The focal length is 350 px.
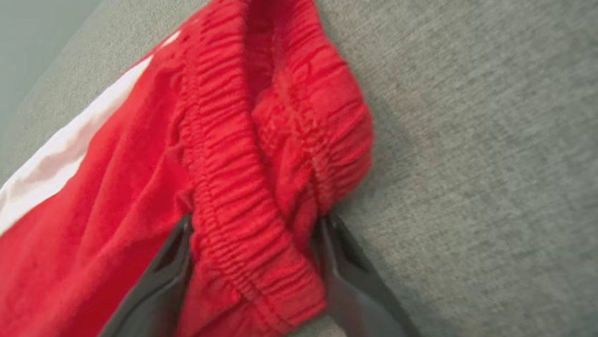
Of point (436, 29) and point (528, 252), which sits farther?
point (436, 29)

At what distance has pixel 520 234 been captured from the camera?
0.277ft

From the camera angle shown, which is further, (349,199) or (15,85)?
(15,85)

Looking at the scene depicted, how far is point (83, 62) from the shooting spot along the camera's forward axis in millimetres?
248

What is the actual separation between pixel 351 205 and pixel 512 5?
66 mm

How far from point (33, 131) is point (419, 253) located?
308 millimetres

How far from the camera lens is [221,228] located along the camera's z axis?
8.6cm

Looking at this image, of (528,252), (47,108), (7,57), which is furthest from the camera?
(7,57)

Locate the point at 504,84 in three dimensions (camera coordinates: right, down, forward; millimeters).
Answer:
(50, -20, 96)

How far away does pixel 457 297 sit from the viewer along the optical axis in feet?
0.282

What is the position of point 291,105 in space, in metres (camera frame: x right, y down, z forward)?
(-0.002, -0.017, 0.098)

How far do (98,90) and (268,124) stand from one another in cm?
16.7

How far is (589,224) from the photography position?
0.080 m

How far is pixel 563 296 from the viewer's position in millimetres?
78

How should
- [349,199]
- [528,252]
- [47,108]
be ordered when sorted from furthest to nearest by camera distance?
1. [47,108]
2. [349,199]
3. [528,252]

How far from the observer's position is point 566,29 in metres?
0.093

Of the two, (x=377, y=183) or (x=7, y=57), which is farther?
(x=7, y=57)

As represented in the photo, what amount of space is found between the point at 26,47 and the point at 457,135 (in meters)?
0.720

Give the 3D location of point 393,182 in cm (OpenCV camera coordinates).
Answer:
(2.5, 0.4, 10.0)

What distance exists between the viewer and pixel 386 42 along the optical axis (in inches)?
4.52

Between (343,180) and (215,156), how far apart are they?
35 millimetres

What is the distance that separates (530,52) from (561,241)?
0.150 ft

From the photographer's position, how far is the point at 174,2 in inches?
7.64
